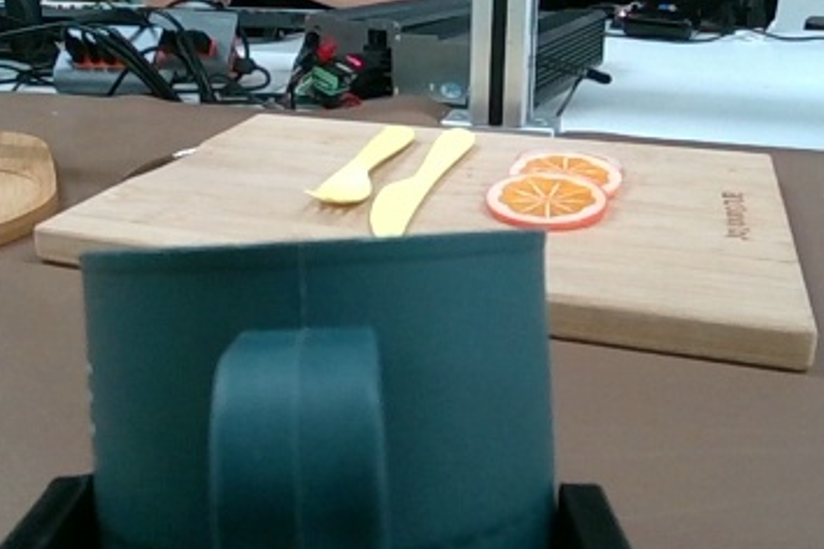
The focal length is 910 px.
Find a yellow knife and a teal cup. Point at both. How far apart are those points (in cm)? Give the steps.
Yellow knife: at (394, 205), depth ≈ 42.4 cm
Teal cup: at (322, 417), depth ≈ 10.4 cm
Difference in the image plane ≈ 2.7 cm
Depth difference = 42.4 - 10.4 = 32.0 cm
Straight-line distance = √(difference in the image plane² + depth difference²) = √(2.7² + 32.0²) = 32.1 cm
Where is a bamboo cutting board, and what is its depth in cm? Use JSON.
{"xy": [690, 271], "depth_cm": 36.1}
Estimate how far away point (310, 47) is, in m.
0.82
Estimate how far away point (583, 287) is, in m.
0.35
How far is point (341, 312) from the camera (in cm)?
11.6
